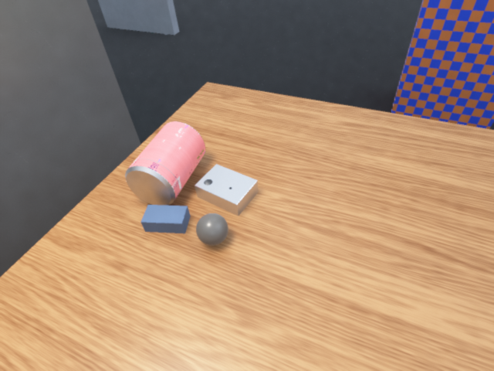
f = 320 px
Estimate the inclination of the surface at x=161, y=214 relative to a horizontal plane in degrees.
0°
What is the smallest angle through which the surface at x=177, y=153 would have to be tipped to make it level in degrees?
44°
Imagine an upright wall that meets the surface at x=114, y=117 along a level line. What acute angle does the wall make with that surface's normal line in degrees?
90°
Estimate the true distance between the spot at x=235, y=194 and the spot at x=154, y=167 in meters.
0.109 metres
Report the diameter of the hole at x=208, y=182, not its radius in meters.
0.012 metres
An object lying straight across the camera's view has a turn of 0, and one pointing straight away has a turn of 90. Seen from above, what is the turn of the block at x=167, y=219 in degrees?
6°
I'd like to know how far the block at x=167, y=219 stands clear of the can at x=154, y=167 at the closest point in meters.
0.008 metres
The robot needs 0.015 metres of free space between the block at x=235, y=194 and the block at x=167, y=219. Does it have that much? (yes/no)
Yes
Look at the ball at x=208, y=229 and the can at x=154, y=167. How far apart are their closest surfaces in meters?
0.054 metres
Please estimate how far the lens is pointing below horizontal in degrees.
45°
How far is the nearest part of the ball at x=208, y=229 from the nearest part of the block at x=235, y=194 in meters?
0.026 metres
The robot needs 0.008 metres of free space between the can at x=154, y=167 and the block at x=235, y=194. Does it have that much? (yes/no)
Yes
